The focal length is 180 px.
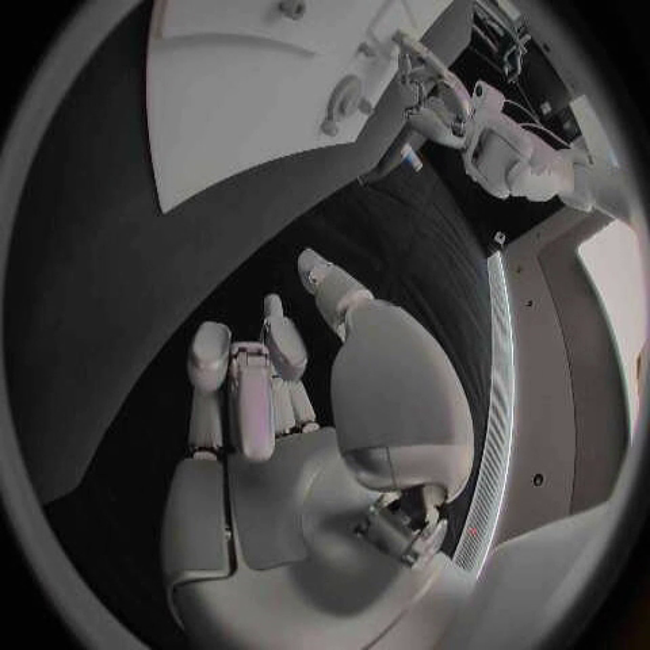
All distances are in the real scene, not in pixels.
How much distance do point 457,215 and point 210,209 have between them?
2551 mm

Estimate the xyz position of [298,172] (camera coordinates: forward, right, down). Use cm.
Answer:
(26.9, -3.6, -20.7)

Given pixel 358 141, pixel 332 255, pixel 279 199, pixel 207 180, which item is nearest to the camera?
pixel 207 180

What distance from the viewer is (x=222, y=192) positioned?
0.167 meters

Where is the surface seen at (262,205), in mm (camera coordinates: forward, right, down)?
(253, -90, -148)

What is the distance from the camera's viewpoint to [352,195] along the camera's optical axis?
1.020 meters

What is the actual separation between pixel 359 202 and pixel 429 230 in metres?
0.714

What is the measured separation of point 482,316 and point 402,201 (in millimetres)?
1114

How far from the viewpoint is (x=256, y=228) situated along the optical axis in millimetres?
287

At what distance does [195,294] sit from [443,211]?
2.221m

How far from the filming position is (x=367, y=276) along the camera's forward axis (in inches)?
33.60

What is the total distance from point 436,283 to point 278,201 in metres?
1.174

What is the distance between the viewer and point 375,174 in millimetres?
1031

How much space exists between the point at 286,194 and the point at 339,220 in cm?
68.9

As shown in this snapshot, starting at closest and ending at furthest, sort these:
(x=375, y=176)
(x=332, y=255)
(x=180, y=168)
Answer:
(x=180, y=168) → (x=332, y=255) → (x=375, y=176)

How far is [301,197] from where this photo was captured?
1.134 feet

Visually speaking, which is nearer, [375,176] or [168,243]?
[168,243]

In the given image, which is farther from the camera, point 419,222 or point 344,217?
point 419,222

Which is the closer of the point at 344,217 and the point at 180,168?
the point at 180,168

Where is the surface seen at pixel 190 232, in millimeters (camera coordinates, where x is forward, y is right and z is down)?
(162, -143, -81)

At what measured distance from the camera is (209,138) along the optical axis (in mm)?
101

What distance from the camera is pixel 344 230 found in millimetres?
897

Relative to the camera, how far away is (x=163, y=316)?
0.643 ft
